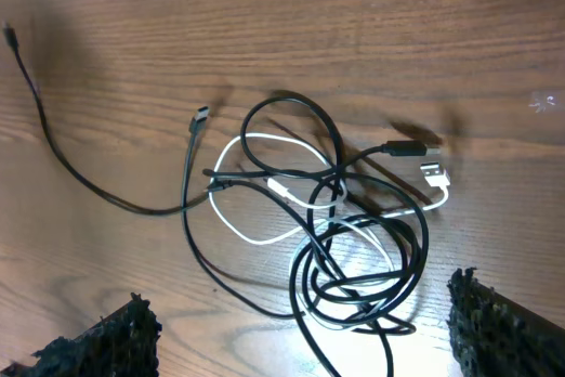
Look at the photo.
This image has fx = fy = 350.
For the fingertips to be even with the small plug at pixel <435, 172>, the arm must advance 0.172 m.
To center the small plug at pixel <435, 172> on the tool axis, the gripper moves 0.108 m right and 0.024 m down.
